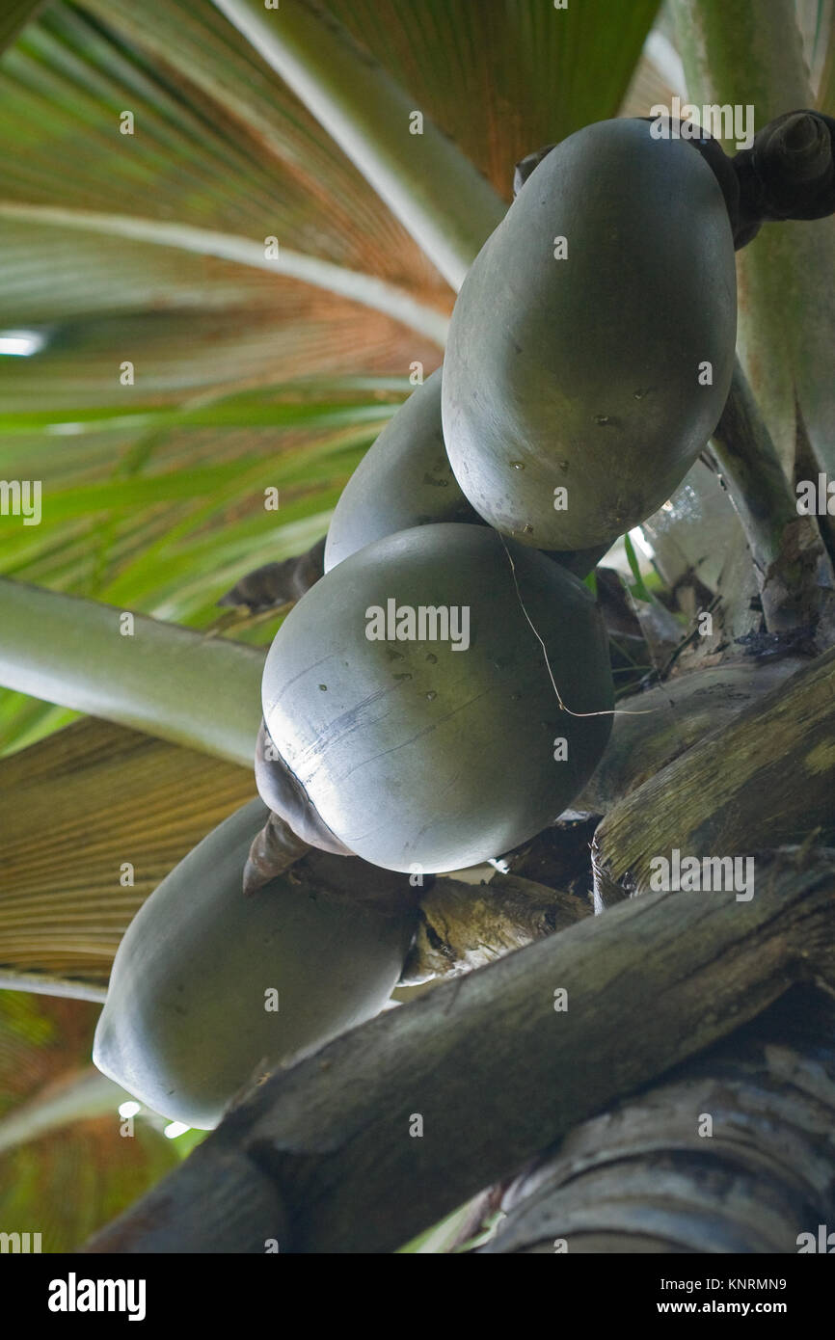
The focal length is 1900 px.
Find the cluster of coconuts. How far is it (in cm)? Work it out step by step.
Pixel: (447, 618)
Endpoints: (182, 1116), (697, 144)
Apparent size = sqrt((697 - 182)^2 + (1116 - 144)^2) = 1100 px
Physical size ≈ 100.3 cm
Distance from the camera = focal length * physical size / apparent size = 1900 * 100.3 / 1100 = 173.2 cm
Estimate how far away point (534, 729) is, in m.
1.738
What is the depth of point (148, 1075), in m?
1.985
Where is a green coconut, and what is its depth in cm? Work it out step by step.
Pixel: (591, 340)
Endpoints: (535, 546), (652, 123)
Apparent size = sqrt((652 - 535)^2 + (546 - 123)^2) = 439 px
Physical size ≈ 37.0 cm
Distance from the camera = focal length * physical size / apparent size = 1900 * 37.0 / 439 = 160.1 cm
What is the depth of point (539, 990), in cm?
142.9
